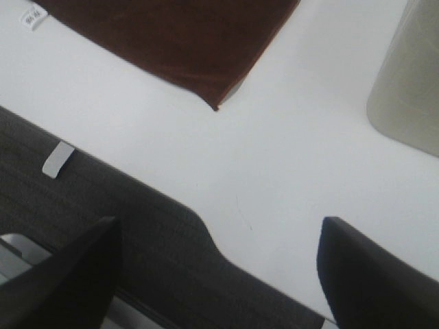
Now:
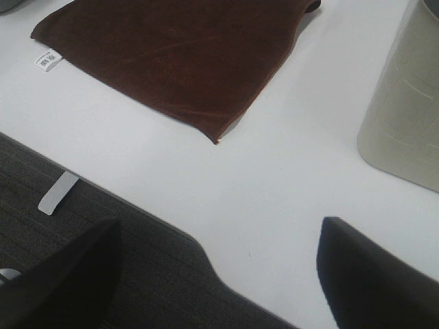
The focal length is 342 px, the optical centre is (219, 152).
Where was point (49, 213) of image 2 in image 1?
[54, 176]
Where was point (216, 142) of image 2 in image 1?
[216, 108]
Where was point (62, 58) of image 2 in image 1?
[47, 14]
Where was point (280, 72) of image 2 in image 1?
[286, 30]
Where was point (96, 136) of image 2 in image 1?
[87, 101]
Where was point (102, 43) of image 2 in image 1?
out of view
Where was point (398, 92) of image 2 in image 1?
[417, 52]
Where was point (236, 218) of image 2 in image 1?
[237, 190]
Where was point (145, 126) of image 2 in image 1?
[140, 91]
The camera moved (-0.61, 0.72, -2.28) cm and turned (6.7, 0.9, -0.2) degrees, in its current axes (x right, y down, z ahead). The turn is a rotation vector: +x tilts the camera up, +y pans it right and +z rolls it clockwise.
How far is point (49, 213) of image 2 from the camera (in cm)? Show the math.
In image 1: (54, 176)
Lens distortion: small
Corrected for the turn = (54, 176) rotated by (-6.7, -0.9, 0.2) degrees = (45, 216)
Disparity in x = 45 - 49 = -4 px, too small to triangulate
Depth by eye: about 113.7 cm
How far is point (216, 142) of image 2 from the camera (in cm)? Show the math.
In image 1: (216, 108)
Lens distortion: small
Corrected for the turn = (216, 108) rotated by (-6.7, -0.9, 0.2) degrees = (211, 148)
Disparity in y = 148 - 142 = 6 px, too small to triangulate
Depth by eye: about 39.2 cm
